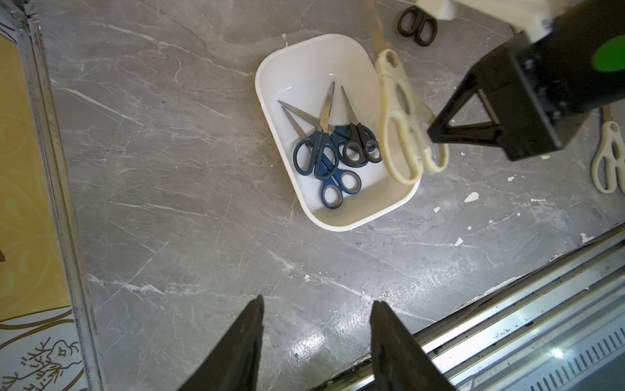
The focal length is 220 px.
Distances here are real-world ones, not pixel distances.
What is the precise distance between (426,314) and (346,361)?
0.418 feet

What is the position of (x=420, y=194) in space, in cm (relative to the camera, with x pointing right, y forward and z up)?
(16.5, 34.1, -0.6)

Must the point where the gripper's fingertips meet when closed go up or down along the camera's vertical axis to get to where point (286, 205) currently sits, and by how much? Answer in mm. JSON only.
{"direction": "up", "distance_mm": 28}

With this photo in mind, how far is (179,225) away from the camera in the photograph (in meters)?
0.310

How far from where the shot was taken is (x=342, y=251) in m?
0.318

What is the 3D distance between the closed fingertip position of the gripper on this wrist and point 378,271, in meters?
0.246

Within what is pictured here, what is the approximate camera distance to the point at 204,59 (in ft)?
1.179

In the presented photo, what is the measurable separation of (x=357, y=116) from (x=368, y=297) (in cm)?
26.0

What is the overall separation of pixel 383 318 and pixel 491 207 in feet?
1.200

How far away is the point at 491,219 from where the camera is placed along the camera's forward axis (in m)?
0.340

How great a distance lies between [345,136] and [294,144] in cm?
8.1

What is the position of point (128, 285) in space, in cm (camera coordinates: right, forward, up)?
(-25.0, 29.2, -12.1)

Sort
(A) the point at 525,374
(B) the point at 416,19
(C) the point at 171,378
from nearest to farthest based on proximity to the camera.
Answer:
(C) the point at 171,378 → (A) the point at 525,374 → (B) the point at 416,19

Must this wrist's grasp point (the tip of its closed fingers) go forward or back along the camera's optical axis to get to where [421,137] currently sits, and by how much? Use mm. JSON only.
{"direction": "forward", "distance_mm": 133}

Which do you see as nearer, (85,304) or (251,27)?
(85,304)

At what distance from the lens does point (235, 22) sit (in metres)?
0.376

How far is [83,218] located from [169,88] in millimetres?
214

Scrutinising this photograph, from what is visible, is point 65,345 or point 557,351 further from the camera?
point 557,351

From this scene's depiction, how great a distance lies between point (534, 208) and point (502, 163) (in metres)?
0.082

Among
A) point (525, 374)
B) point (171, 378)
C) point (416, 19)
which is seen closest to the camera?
point (171, 378)

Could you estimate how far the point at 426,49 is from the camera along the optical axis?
15.43 inches

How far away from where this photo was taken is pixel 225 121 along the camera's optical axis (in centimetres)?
34.3

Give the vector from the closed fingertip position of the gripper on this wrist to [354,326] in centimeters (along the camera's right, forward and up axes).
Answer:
(5.5, 20.5, -12.6)

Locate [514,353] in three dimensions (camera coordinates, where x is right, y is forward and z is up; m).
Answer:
(0.279, 0.303, -0.213)

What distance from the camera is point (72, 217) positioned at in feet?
0.995

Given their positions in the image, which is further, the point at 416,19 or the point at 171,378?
the point at 416,19

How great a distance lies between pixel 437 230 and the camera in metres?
0.331
